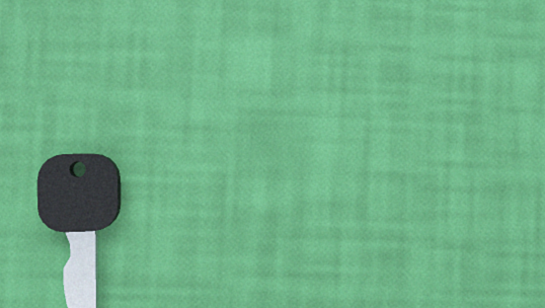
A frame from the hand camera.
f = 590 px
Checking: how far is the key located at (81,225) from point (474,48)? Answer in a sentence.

The distance from the key located at (81,225) to point (474,48) is 11.4 cm.

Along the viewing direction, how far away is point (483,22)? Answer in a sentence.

Point (483,22) sits 15.7 cm from the camera.

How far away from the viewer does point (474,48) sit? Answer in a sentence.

The distance from the camera to point (474,48) is 15.7 cm.

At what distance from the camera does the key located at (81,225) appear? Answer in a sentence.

Seen from the camera, the key located at (81,225) lies at a depth of 15.4 cm.

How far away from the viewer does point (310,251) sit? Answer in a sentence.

Seen from the camera, point (310,251) lies at a depth of 15.7 cm.

